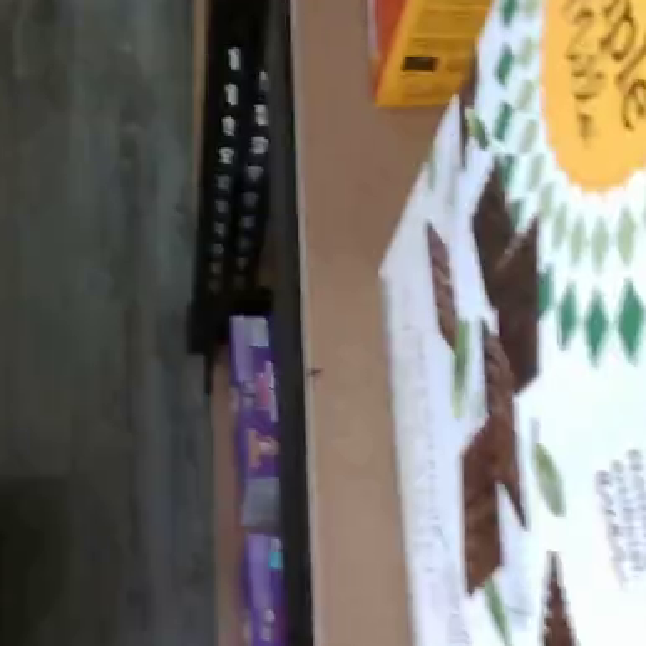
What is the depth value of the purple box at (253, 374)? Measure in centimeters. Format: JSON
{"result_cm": 80.8}
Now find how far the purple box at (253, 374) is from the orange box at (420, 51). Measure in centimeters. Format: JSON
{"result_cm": 48.3}
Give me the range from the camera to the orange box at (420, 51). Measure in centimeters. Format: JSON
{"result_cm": 33.8}
